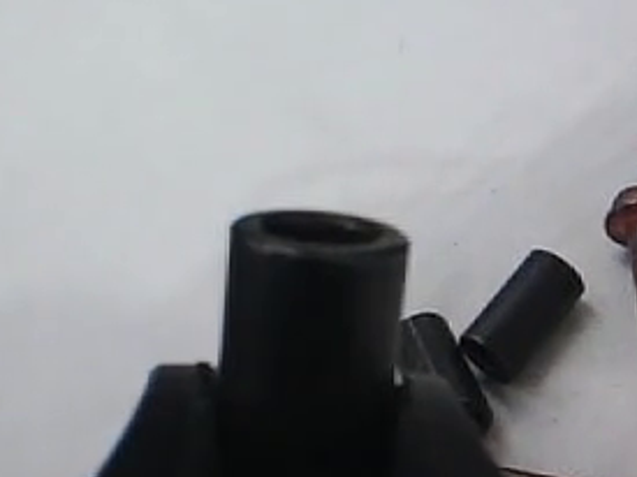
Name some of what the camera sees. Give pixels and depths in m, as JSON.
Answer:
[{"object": "black sleeve", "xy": [306, 397], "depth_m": 0.112}]

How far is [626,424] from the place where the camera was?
28.9 cm

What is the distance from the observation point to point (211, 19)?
49.9 cm

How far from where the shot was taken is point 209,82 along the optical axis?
46.7 centimetres

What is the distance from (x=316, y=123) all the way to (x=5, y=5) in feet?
0.82

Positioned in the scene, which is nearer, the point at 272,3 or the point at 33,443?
the point at 33,443

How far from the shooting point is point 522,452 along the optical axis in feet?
0.97

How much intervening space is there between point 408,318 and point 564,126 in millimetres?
91

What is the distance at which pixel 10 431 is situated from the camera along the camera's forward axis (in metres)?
0.37

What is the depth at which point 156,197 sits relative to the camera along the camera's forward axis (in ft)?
1.40

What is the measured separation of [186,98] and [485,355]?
0.684ft

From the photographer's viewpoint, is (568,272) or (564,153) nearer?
(568,272)

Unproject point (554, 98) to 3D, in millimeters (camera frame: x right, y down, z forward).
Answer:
(78, -47, 377)

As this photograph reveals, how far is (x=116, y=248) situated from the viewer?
0.42 metres

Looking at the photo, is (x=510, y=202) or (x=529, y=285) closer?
(x=529, y=285)

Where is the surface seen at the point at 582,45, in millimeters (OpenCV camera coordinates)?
(91, -67, 391)

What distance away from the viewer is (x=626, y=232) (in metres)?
0.32

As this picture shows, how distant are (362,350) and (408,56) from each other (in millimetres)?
324
